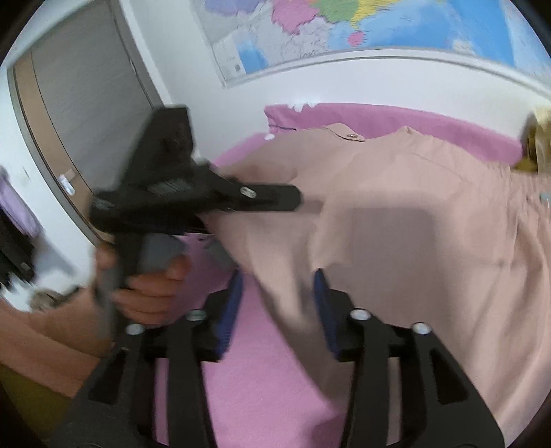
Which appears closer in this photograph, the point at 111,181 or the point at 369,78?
the point at 369,78

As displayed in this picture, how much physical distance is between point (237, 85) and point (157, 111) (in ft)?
1.66

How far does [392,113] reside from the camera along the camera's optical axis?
268mm

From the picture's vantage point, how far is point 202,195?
122 mm

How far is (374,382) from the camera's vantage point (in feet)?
0.14

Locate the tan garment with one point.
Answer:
[395,214]

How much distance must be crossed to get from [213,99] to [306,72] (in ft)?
1.69

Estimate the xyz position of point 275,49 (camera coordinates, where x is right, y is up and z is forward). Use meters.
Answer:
(-0.002, 0.394, 0.349)

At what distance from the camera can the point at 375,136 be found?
30.9 centimetres

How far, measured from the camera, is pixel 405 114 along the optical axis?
0.822 feet

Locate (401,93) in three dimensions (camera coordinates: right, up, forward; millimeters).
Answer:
(192, 206, 238)

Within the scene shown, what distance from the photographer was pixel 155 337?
0.06 metres

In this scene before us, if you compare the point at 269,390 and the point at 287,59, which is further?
the point at 287,59

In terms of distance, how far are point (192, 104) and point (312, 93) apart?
79.9cm

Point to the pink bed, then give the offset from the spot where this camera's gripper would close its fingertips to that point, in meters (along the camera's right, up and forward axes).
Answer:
[275, 379], offset (-0.002, -0.092, 0.018)

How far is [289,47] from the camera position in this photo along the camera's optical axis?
0.32 m

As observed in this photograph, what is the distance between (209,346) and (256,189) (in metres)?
0.10

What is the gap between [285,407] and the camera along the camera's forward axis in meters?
0.12

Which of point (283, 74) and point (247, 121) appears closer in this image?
point (283, 74)
